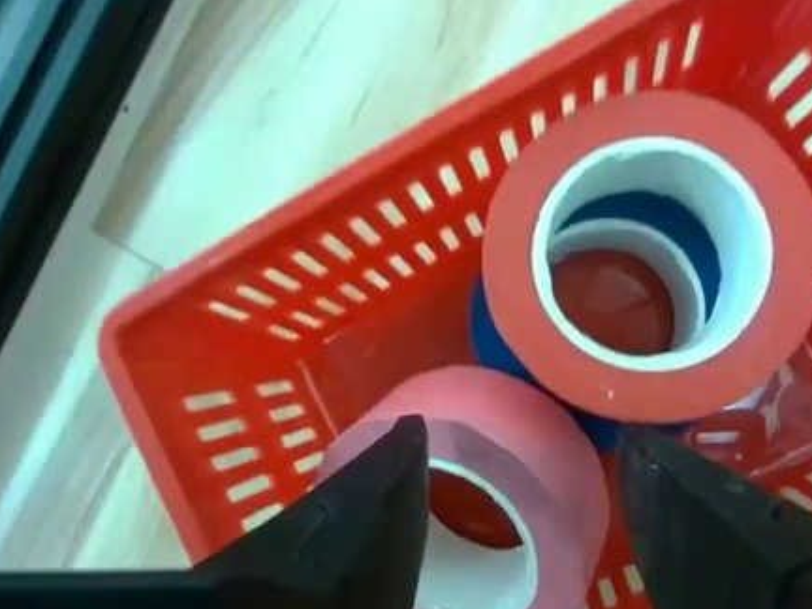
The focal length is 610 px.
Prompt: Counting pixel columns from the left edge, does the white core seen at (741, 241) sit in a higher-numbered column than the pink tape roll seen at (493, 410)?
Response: yes

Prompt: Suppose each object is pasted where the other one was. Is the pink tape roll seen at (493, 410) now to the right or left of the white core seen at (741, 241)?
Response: right

